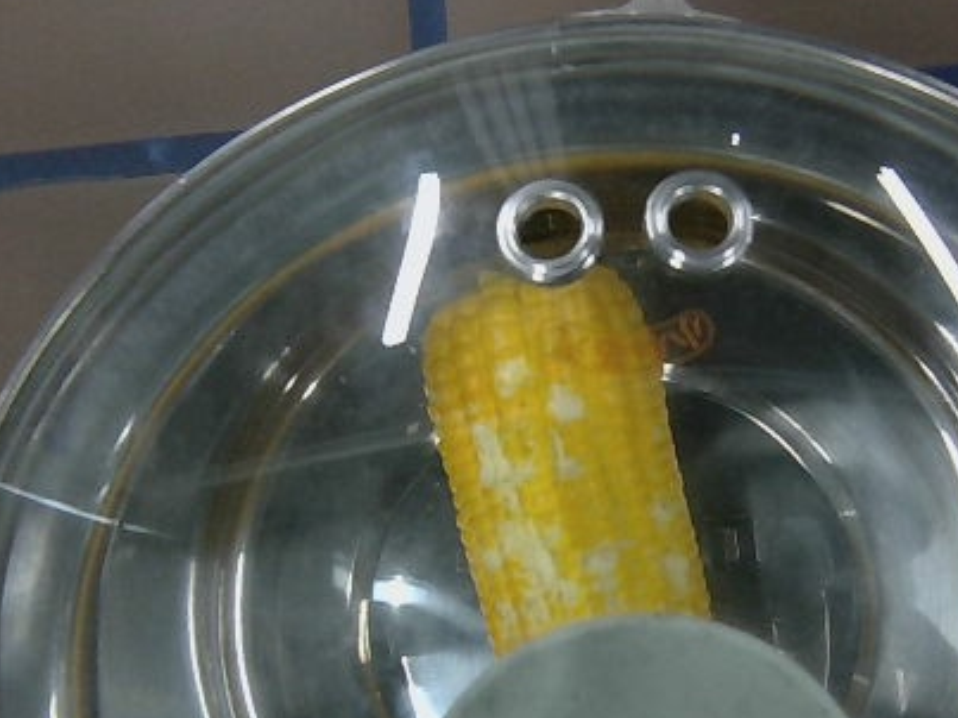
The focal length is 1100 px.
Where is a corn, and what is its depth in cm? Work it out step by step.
Position in the image: (547, 395)
Edge pixels: (447, 475), (668, 431)
Span in the image = sqrt((668 - 447)^2 + (475 - 431)^2) = 225 px
Actual span ≈ 4.8 cm
Distance = focal length * actual span / span in the image = 1100 * 4.8 / 225 = 23.5 cm
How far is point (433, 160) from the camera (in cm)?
19.5
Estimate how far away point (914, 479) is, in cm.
26.6
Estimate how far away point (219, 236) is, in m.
0.188
